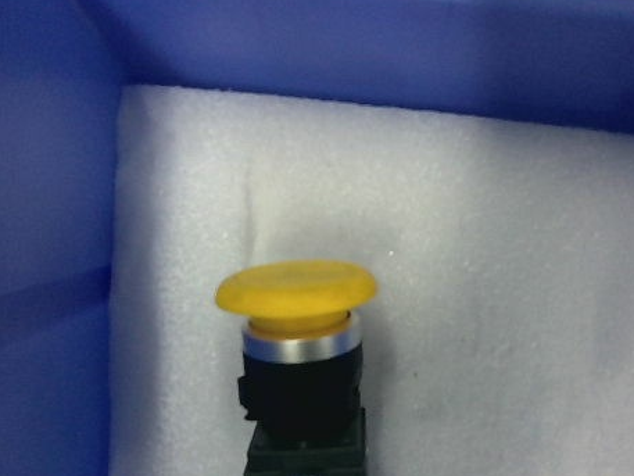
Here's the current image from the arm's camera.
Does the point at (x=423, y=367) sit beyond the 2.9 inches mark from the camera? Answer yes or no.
yes
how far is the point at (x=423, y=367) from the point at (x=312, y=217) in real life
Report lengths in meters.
Approximately 0.053 meters.
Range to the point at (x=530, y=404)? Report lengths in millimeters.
About 179 millimeters.
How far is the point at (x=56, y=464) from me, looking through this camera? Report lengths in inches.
The point at (x=56, y=464) sits about 6.5 inches away.
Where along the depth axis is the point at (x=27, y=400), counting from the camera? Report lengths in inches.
Its depth is about 6.0 inches.
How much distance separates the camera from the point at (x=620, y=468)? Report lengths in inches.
Its depth is about 7.0 inches.
